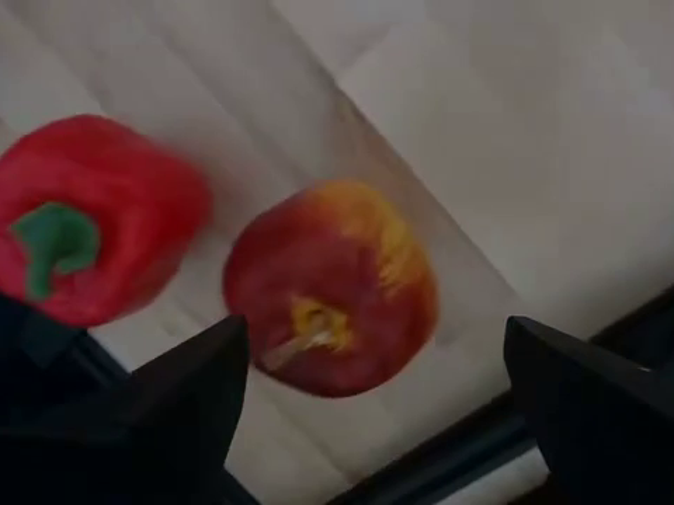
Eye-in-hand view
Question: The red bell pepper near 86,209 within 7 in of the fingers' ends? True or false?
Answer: true

